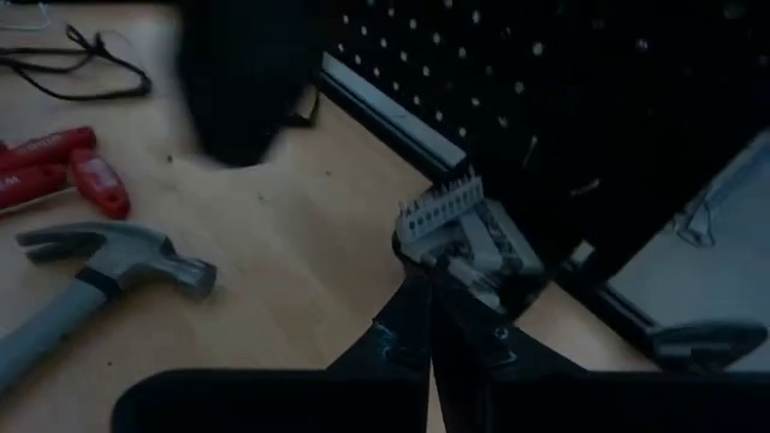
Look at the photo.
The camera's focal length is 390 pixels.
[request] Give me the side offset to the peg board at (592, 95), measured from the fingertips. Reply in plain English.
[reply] Roughly 14.2 centimetres to the right for the peg board at (592, 95).
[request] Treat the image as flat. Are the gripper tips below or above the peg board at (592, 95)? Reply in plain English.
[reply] The gripper tips appear below the peg board at (592, 95) in the image.
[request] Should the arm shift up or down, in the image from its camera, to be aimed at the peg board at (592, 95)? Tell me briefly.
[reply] Up in the wrist-cam view.
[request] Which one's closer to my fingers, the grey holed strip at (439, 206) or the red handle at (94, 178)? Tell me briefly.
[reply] It's the grey holed strip that's closer.
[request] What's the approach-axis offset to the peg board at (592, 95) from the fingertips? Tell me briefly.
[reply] 20.9 centimetres forward.
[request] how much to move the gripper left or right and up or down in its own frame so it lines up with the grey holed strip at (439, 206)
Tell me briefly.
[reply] It's 2.5 centimetres to the right and 3.1 centimetres down.
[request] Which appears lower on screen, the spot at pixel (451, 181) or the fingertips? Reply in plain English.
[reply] In the camera image, the fingertips appear lower than the spot at pixel (451, 181).
